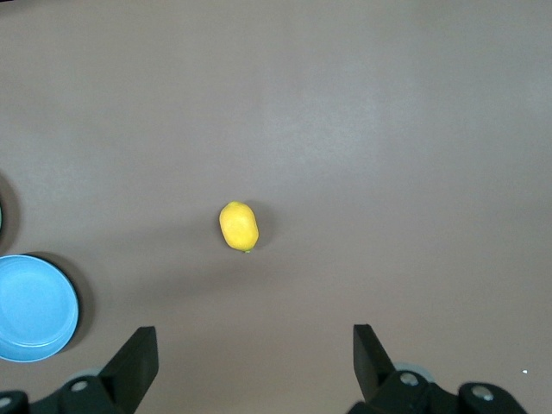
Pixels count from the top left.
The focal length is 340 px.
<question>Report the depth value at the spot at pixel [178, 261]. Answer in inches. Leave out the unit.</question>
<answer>23.9</answer>
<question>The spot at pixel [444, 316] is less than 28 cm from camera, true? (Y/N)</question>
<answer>N.</answer>
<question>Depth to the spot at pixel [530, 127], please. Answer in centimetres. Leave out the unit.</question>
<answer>58.0</answer>
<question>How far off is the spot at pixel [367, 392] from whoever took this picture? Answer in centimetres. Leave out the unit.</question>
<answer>12.3</answer>
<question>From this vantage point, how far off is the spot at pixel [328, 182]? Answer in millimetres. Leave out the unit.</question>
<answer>591</answer>
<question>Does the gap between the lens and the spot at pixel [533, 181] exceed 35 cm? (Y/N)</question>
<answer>Y.</answer>
